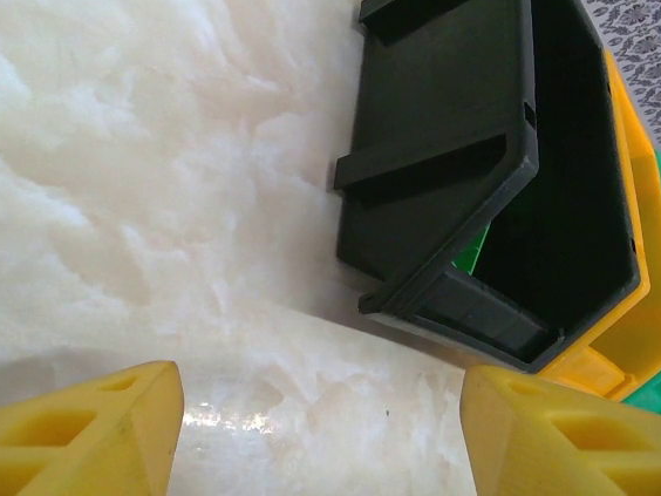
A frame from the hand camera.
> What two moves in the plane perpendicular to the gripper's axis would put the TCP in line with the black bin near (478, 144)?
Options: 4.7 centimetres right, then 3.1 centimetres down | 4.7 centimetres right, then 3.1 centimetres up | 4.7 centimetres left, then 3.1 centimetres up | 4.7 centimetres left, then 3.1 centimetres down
4.7 centimetres right, then 3.1 centimetres up
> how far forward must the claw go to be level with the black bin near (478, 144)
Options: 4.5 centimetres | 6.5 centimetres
6.5 centimetres
